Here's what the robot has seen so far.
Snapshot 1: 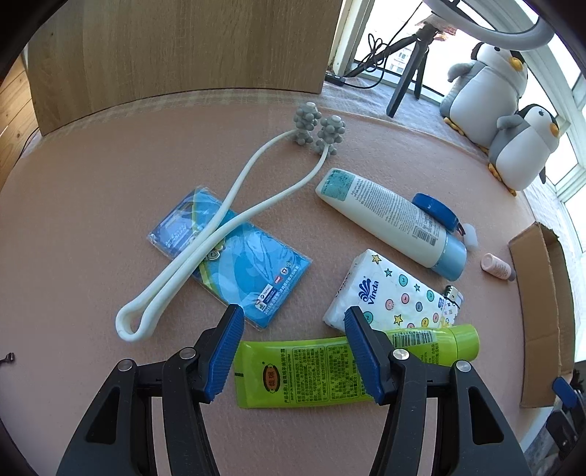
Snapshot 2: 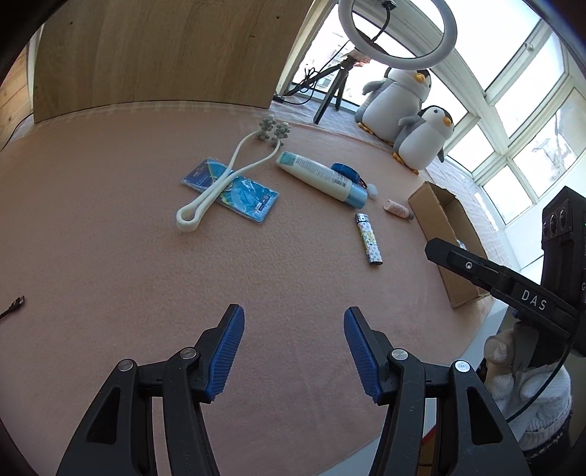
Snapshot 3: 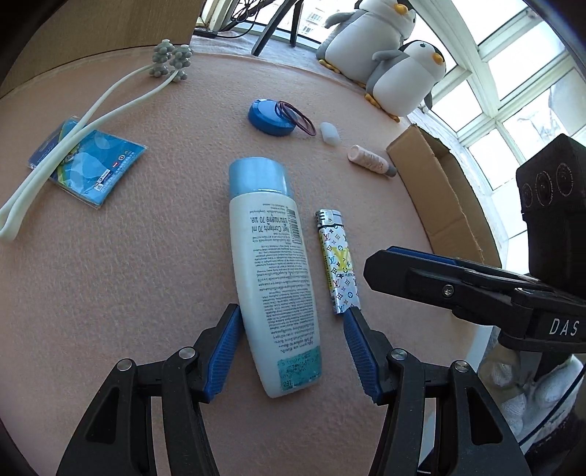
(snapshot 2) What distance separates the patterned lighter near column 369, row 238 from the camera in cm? Depth: 30.5 cm.
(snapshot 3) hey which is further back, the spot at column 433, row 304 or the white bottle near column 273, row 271 The white bottle near column 273, row 271 is more distant.
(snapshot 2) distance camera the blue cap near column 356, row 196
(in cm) Depth: 31.8 cm.
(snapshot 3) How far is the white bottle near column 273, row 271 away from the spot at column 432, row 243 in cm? Roughly 24.1 cm in a straight line.
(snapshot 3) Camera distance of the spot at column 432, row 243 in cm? Depth: 25.9 cm.
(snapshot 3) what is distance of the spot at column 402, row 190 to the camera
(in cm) Estimated at 27.6 cm.
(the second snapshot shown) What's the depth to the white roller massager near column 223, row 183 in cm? Looks like 24.0 cm.
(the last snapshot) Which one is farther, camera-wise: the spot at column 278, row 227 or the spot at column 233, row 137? The spot at column 233, row 137.
